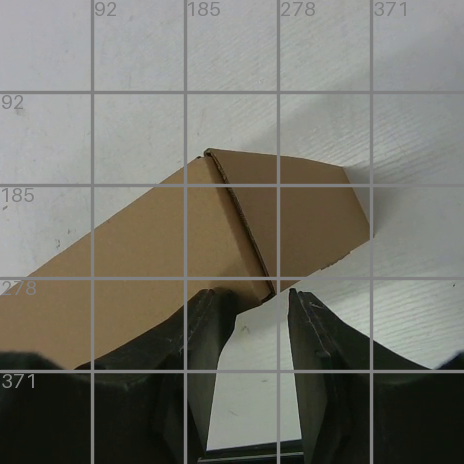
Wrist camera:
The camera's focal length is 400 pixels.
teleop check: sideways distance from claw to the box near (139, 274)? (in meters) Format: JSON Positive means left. {"left_m": 0.048}
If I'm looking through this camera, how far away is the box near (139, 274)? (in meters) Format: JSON {"estimate_m": 0.169}
